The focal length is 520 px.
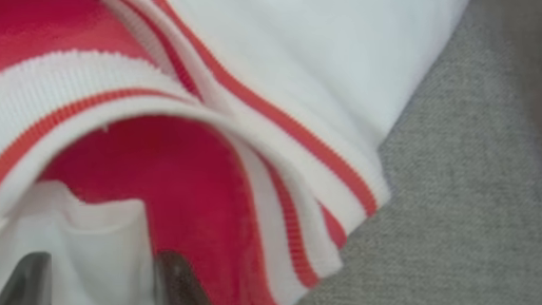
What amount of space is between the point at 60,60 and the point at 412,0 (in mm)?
107

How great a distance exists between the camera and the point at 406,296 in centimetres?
12.7

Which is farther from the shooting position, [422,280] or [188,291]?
[422,280]

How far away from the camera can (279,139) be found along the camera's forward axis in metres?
0.114

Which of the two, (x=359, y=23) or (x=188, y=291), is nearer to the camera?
(x=188, y=291)

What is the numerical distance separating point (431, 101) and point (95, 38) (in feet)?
0.318

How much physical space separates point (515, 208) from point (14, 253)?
12.0cm

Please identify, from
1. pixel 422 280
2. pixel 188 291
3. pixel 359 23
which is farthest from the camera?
pixel 359 23

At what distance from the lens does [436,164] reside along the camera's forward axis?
0.146 m

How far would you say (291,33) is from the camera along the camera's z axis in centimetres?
14.7

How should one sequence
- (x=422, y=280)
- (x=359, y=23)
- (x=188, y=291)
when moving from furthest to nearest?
1. (x=359, y=23)
2. (x=422, y=280)
3. (x=188, y=291)

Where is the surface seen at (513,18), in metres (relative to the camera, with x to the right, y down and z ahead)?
(0.068, -0.038, 0.179)

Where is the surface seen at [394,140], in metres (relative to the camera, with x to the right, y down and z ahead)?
(0.030, -0.002, 0.147)

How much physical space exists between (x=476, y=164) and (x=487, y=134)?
10 millimetres

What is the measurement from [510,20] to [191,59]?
0.357ft

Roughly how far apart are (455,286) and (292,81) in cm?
6.0

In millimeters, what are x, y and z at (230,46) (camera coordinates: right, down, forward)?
(-10, -25, 127)

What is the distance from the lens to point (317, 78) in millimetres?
134

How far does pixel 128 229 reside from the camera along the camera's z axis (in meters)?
0.093

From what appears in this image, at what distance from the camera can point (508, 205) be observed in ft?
0.477

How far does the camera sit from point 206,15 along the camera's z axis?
0.435ft

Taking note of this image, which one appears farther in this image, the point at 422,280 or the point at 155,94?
the point at 422,280

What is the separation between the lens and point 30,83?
0.082 metres
